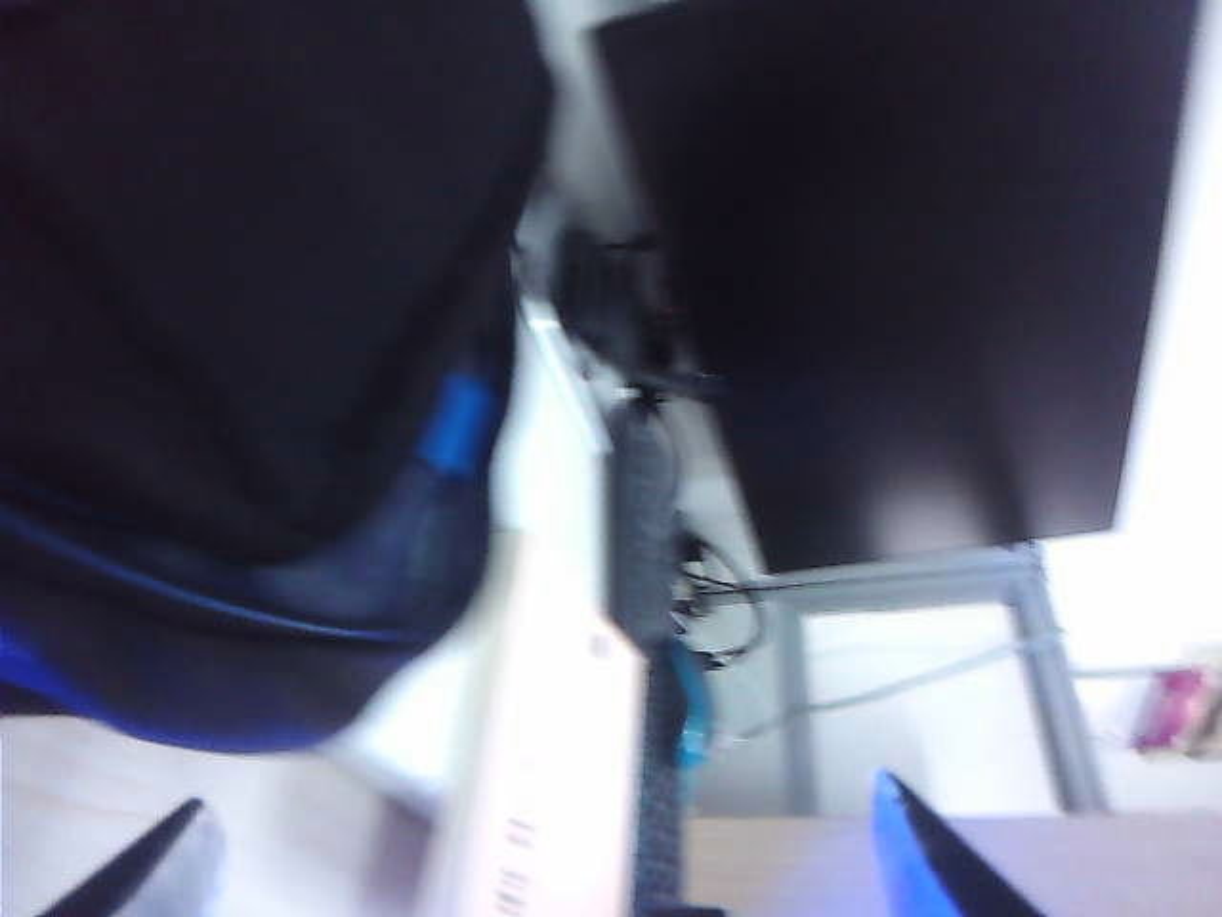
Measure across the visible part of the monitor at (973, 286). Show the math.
Physical size ≈ 32.1 cm
Opposite edges: (669, 286), (1154, 286)
Size in the image = 1154 - 669 = 485 px
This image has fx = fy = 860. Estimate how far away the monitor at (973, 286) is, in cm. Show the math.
Depth = focal length · physical size / size in the image = 860 · 32.1 / 485 = 56.9 cm
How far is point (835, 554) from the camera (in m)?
0.825
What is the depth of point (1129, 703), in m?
1.315
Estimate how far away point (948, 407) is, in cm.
67.3
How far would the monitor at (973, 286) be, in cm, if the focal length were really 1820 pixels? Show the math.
Depth = focal length · physical size / size in the image = 1820 · 32.1 / 485 = 120.5 cm
